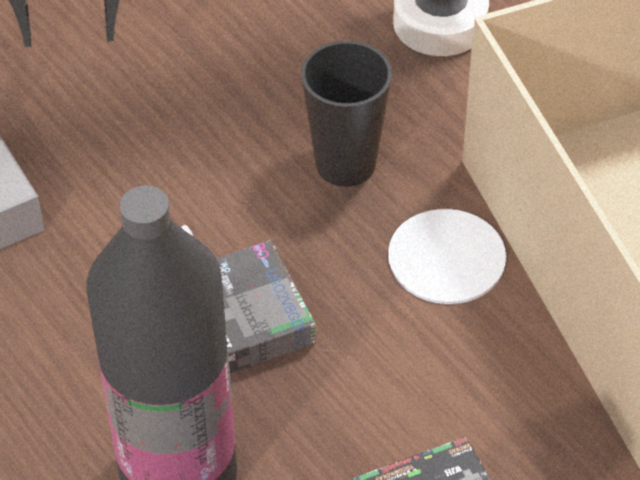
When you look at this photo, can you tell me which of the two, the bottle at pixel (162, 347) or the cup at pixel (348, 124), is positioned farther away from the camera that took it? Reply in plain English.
Probably the cup.

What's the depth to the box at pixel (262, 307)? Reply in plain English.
Close to 1.41 m.

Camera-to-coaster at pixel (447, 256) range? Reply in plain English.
1.47 m or so.

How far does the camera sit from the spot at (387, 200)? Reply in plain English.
1.51 m, roughly.

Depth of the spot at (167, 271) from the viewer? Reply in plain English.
1.13 m or so.

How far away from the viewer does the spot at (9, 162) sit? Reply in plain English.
I'd estimate 1.48 m.

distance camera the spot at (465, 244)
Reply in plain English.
Looks like 1.48 m.

